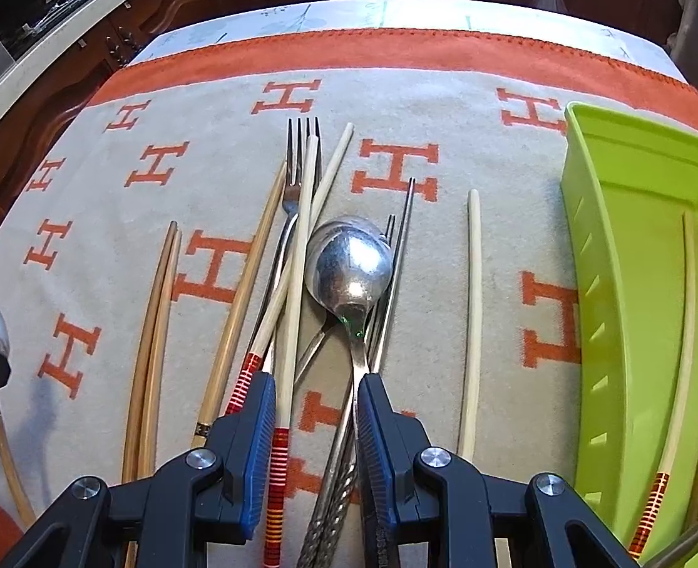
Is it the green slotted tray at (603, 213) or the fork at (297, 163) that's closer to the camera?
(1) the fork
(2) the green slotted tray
2
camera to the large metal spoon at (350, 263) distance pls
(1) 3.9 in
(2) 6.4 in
2
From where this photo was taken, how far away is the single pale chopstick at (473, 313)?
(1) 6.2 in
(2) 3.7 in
1
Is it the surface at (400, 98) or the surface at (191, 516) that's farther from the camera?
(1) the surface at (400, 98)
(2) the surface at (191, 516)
1
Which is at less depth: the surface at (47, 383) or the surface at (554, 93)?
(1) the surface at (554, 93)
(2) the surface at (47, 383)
2
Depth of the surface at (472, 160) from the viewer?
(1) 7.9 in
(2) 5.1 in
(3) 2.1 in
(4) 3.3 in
1
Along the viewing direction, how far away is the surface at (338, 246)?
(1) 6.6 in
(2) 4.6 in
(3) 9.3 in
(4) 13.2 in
1
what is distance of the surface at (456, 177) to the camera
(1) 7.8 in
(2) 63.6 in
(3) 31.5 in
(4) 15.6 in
1
